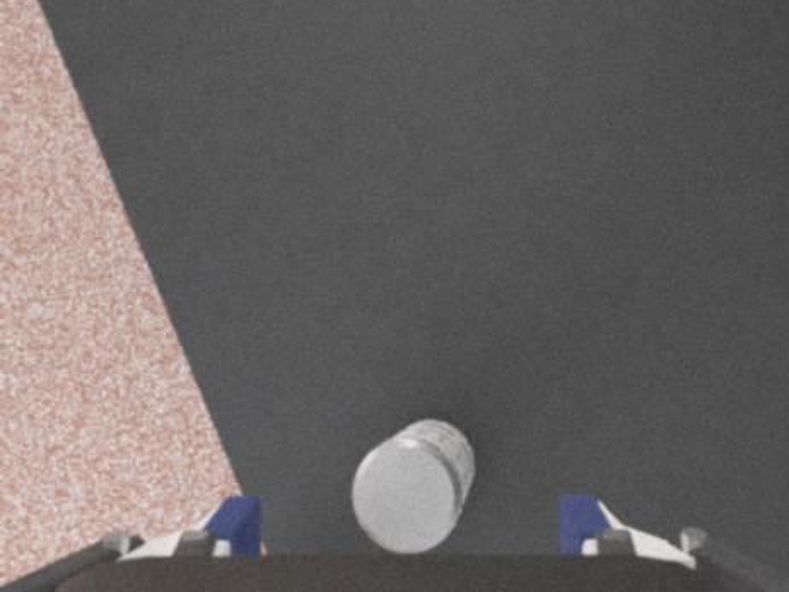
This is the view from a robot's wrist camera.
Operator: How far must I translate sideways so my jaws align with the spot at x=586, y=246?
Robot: Compared with the fingertips, the spot at x=586, y=246 sits off to the side by 4.9 inches to the right.
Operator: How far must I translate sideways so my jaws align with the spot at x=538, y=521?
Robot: Compared with the fingertips, the spot at x=538, y=521 sits off to the side by 3.3 inches to the right.
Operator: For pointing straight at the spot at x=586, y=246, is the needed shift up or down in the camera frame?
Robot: To face the spot at x=586, y=246 head-on, the arm should shift in its camera frame up.
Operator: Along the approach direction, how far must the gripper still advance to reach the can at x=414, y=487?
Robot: The gripper's remaining advance to be level with the can at x=414, y=487 is 9.3 inches.
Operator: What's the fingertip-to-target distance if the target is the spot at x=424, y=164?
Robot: The straight-line distance between the gripper tips and the spot at x=424, y=164 is 16.5 inches.
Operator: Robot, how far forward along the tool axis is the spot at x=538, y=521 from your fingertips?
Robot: In the pointing direction, the distance still to close between the jaws and the spot at x=538, y=521 is 13.2 inches.
